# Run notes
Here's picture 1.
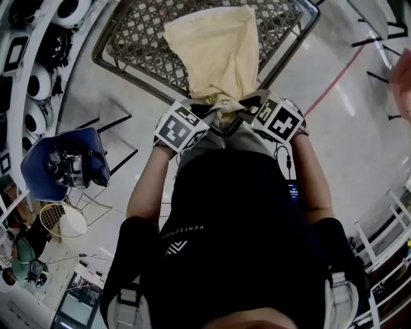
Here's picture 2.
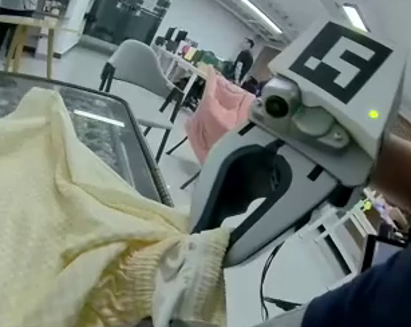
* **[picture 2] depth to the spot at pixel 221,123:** 5.0 ft.
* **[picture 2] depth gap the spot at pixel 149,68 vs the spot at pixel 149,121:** 0.6 ft.
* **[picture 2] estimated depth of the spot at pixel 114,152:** 1.1 ft.
